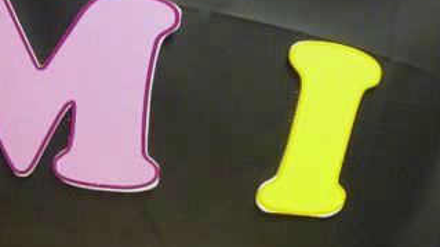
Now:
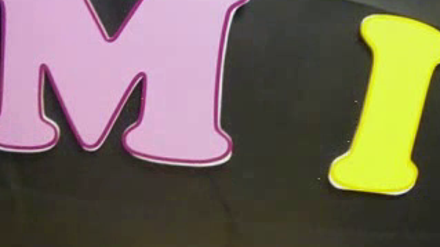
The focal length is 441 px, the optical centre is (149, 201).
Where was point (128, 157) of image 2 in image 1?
[59, 183]
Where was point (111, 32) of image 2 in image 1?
[41, 60]
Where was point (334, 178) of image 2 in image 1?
[262, 202]
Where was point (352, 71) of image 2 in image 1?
[280, 96]
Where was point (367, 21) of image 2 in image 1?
[296, 47]
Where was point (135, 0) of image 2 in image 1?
[66, 28]
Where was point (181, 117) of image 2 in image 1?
[109, 144]
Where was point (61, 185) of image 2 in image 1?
out of view
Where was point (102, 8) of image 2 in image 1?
[34, 36]
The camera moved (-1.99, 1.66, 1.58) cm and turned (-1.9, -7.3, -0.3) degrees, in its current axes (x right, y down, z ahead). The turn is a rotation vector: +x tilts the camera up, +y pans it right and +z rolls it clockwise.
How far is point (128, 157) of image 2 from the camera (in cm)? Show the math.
Same point in image 1: (59, 183)
Lens distortion: too large to triangulate
Depth ≈ 56.1 cm
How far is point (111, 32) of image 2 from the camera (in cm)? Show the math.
Same point in image 1: (41, 60)
Lens distortion: too large to triangulate
Depth ≈ 49.1 cm
